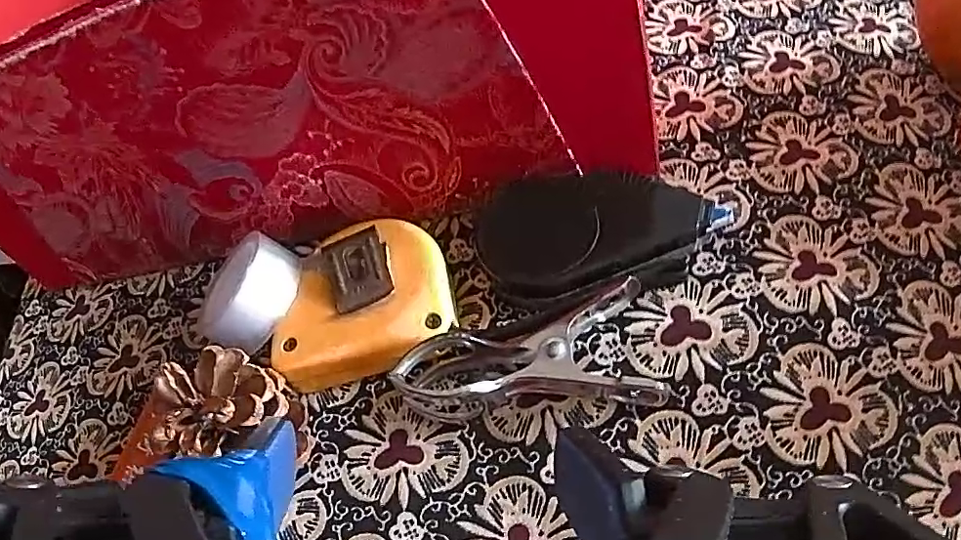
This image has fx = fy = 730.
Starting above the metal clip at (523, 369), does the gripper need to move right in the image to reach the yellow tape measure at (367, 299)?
No
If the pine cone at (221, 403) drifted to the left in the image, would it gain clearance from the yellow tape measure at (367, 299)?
Yes
